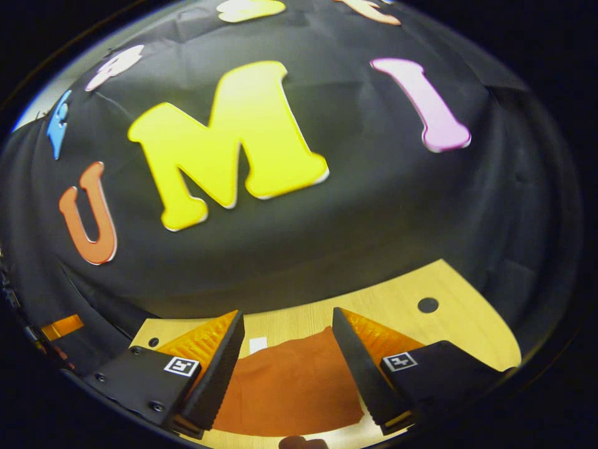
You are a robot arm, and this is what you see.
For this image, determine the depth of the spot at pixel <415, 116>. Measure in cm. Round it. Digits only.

29

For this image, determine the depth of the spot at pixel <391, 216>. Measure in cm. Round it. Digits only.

36

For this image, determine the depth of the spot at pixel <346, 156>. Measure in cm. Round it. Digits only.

32

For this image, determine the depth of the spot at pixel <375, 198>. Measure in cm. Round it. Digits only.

34

